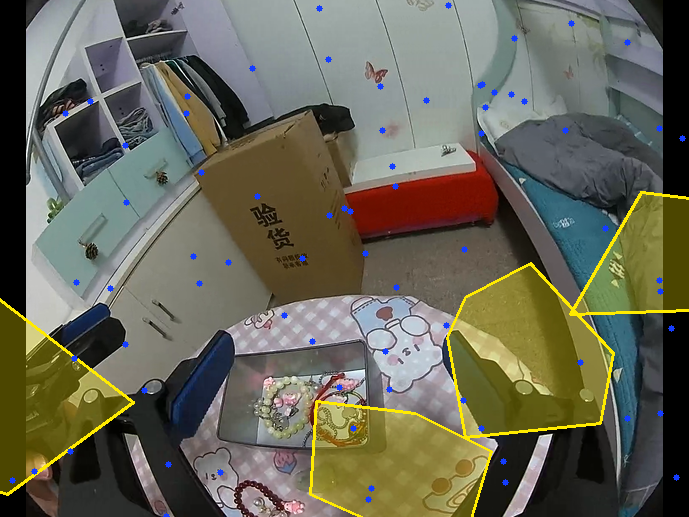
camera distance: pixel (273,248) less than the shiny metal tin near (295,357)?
No
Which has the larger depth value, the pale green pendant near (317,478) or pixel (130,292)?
Pixel (130,292)
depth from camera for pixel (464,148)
1290 mm
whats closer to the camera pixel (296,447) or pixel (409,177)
Pixel (296,447)
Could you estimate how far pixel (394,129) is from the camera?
1288 mm
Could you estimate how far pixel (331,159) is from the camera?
1064 mm
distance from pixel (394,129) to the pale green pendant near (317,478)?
1474 mm
